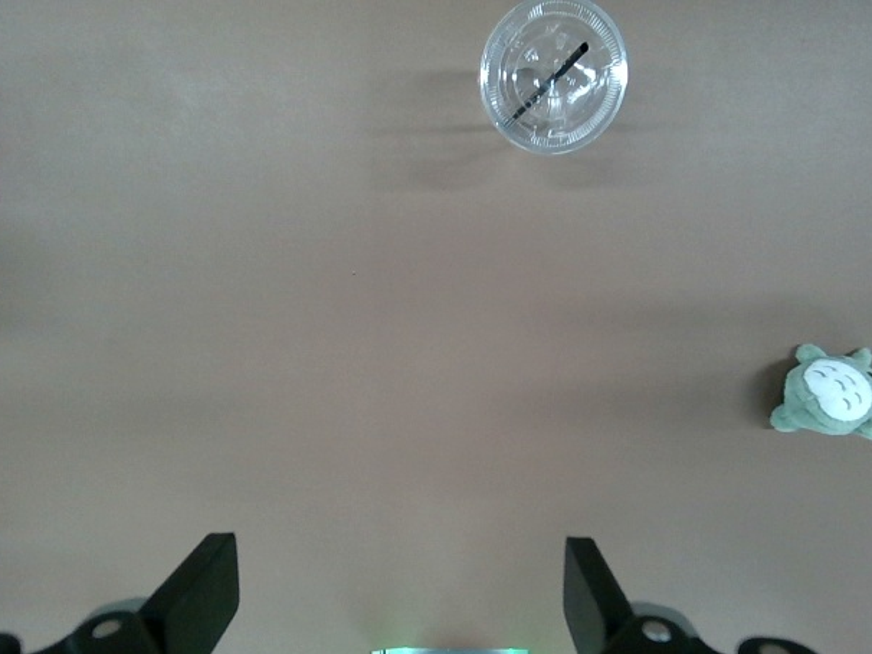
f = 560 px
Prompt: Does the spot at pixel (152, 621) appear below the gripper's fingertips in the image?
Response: yes

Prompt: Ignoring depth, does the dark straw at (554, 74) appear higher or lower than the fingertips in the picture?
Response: higher

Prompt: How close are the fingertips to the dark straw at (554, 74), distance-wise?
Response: 372 millimeters

